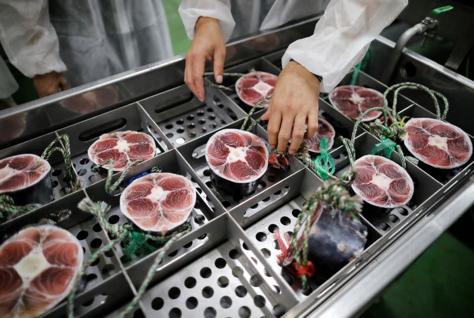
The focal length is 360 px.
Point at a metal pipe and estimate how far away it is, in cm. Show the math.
Position in the image: (400, 50)
Edge pixels: (381, 80), (420, 22)
Span in the image = sqrt((420 - 381)**2 + (80 - 22)**2) = 70 px
True span ~ 16.0 cm
Depth = focal length * true span / span in the image = 360 * 16.0 / 70 = 82.3 cm
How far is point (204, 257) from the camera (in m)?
0.603
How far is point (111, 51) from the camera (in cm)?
102.8
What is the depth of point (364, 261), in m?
0.549
